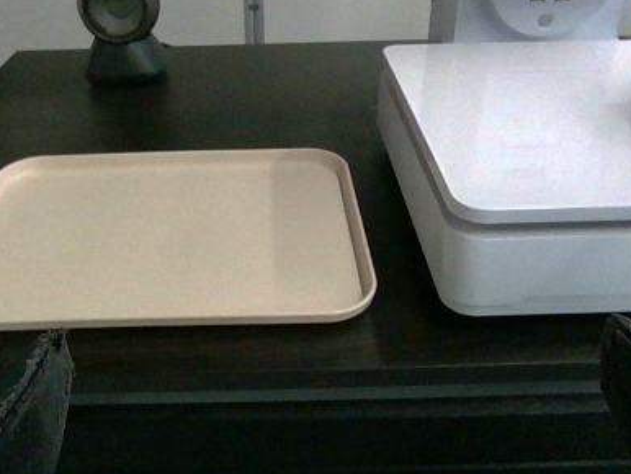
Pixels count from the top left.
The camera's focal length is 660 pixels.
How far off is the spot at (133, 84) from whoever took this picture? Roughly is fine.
Around 30 inches

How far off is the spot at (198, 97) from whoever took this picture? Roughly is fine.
Around 29 inches

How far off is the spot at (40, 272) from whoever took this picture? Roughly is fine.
Around 18 inches

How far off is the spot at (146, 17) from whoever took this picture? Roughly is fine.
Around 29 inches

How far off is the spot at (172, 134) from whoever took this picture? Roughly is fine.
Around 25 inches

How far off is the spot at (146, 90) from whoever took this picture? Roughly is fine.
Around 29 inches

